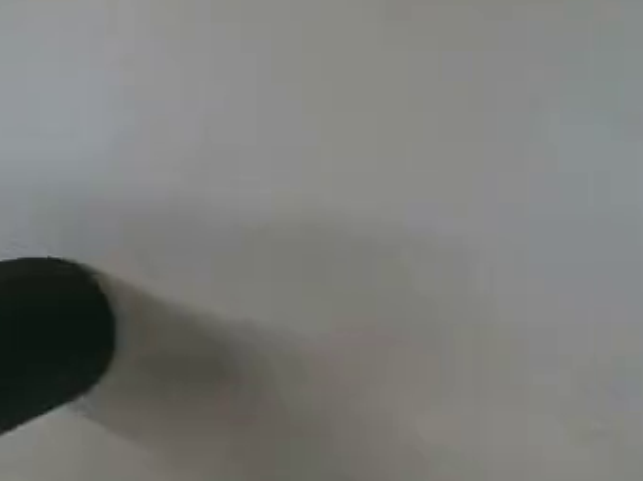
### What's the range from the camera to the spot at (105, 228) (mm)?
447

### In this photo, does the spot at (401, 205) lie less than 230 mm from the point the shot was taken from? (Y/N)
N

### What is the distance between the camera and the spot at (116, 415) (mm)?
452

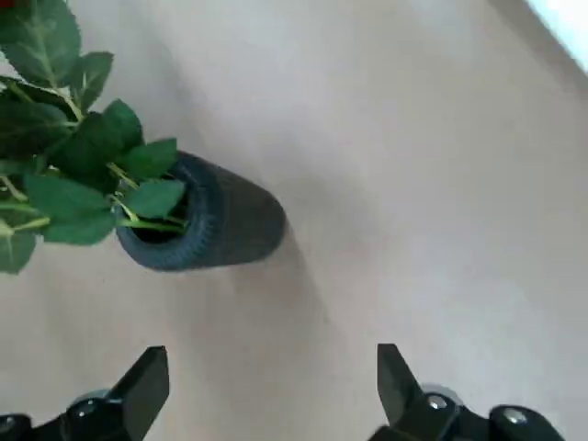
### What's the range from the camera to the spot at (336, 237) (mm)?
430

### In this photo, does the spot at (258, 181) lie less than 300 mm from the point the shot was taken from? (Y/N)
N

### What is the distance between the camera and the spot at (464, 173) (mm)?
401

